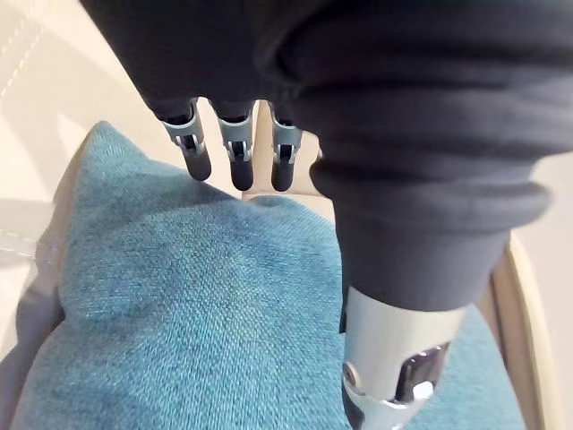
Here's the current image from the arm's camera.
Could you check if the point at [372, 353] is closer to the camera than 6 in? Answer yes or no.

yes

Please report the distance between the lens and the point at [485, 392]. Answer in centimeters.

16.8 cm

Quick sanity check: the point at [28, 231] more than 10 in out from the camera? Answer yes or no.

no

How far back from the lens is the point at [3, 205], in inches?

5.1 in

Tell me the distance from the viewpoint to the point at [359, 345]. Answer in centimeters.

7.8 cm

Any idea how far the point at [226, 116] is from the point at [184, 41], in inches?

2.6 in

